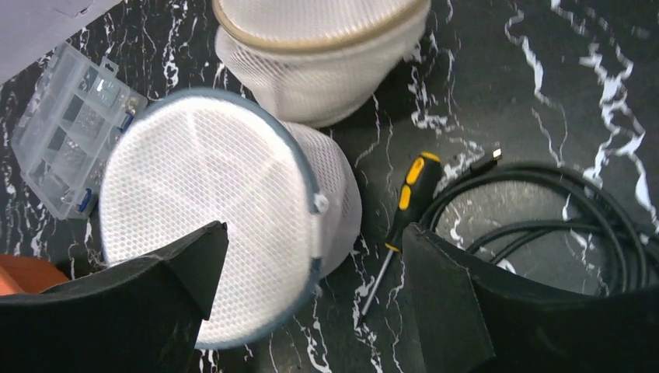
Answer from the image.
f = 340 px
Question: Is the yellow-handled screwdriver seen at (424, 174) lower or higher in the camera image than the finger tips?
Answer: higher

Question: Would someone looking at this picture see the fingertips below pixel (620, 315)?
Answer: no

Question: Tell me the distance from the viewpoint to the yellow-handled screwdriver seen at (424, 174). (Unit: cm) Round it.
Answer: 27

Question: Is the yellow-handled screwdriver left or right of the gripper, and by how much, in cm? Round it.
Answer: right 8

